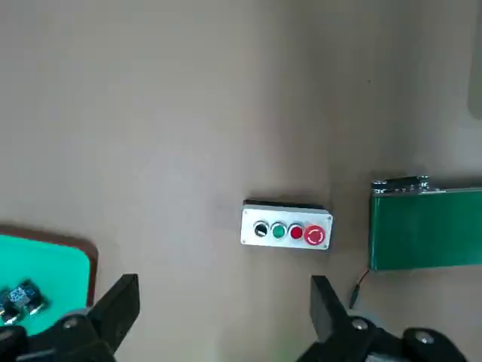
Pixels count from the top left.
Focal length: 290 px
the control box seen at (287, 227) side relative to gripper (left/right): right
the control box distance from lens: 54.9 cm
